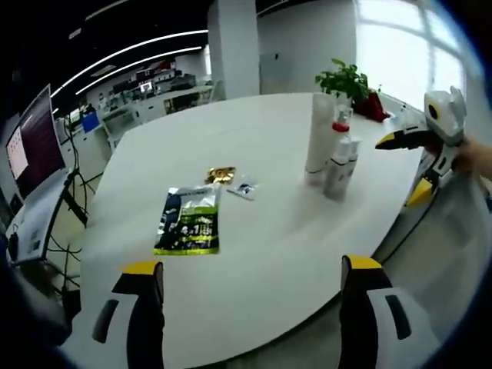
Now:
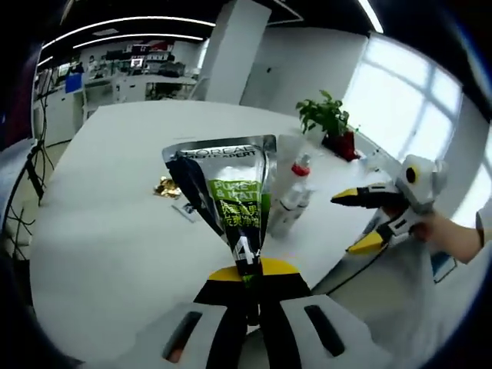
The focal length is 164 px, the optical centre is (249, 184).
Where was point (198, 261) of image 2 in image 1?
[265, 236]
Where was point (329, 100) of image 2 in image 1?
[343, 66]
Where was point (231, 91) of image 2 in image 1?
[248, 85]
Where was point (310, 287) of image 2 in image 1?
[378, 243]
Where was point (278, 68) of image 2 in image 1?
[284, 52]
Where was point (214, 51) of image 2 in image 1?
[217, 55]
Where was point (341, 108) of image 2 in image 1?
[357, 71]
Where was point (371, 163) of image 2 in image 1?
[402, 120]
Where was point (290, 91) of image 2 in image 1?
[304, 70]
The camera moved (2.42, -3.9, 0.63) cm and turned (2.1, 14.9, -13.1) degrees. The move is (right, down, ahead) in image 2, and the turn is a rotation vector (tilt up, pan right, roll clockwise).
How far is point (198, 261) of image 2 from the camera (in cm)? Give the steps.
Same point in image 1: (265, 236)
Lens distortion: too large to triangulate
Depth ≈ 23.8 cm
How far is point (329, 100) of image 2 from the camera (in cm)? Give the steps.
Same point in image 1: (343, 66)
Lens distortion: too large to triangulate
Depth ≈ 92.2 cm
